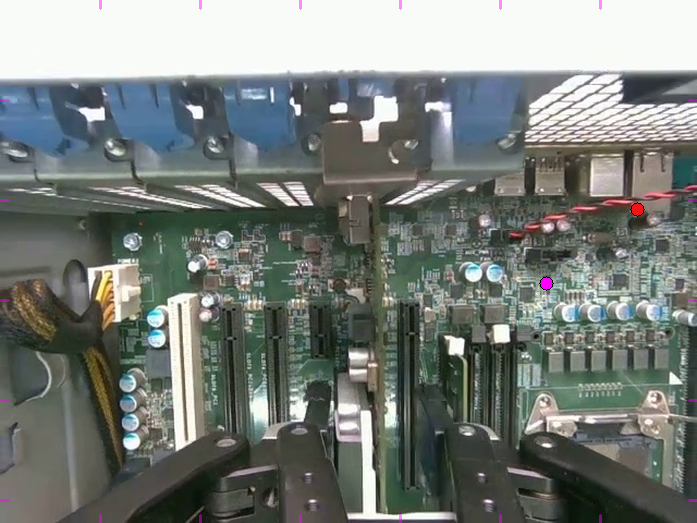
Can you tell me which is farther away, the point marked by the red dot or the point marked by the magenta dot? point marked by the magenta dot
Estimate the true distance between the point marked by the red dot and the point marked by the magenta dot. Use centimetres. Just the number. 5.0
